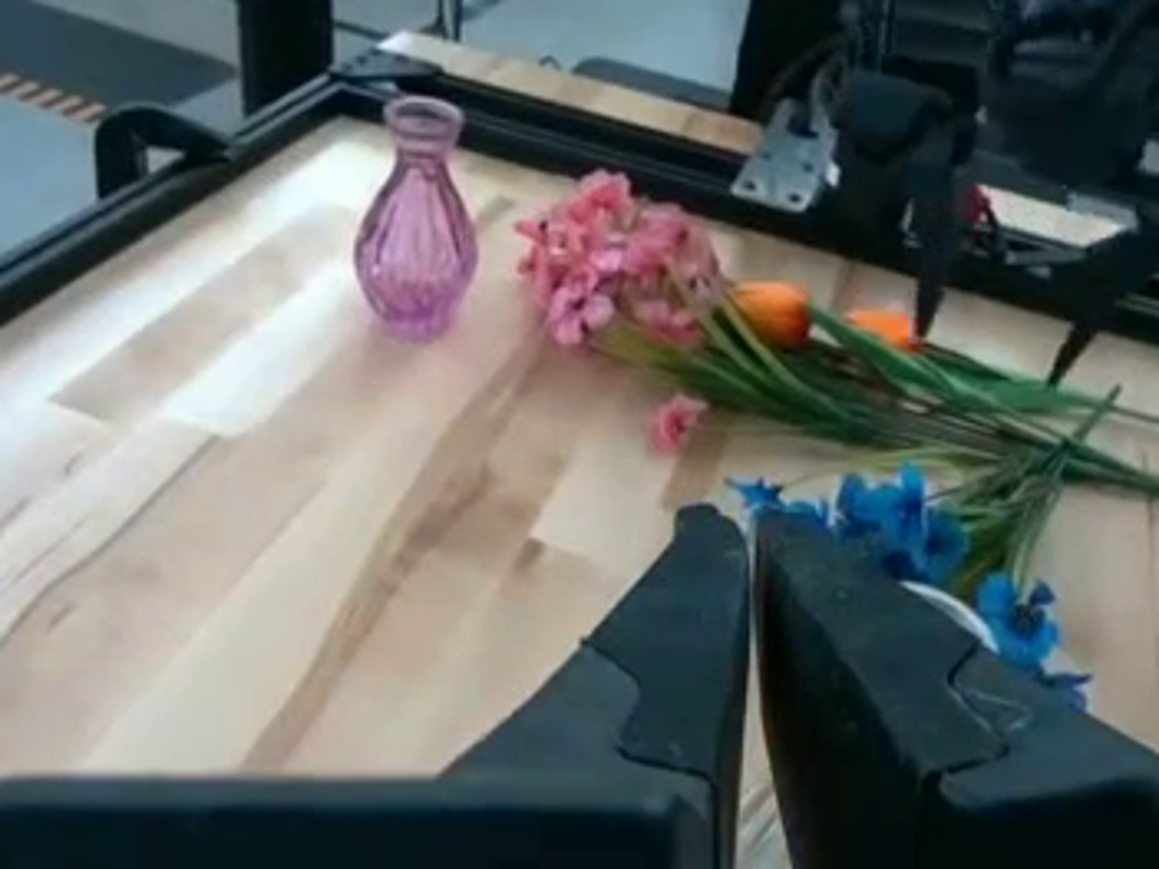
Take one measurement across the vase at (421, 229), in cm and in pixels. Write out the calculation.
Physical size ≈ 11.7 cm
Edges: (398, 335), (449, 106)
Apparent size = √((449 − 398)² + (335 − 106)²) = 235 px
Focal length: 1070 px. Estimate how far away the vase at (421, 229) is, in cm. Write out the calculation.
Depth = focal length × physical size ÷ apparent size = 1070 × 11.7 ÷ 235 = 53.3 cm
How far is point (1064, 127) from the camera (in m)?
0.383
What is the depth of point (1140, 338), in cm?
66.5
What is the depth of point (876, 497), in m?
0.410
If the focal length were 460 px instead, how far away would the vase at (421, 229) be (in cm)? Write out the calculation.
Depth = focal length × physical size ÷ apparent size = 460 × 11.7 ÷ 235 = 22.9 cm
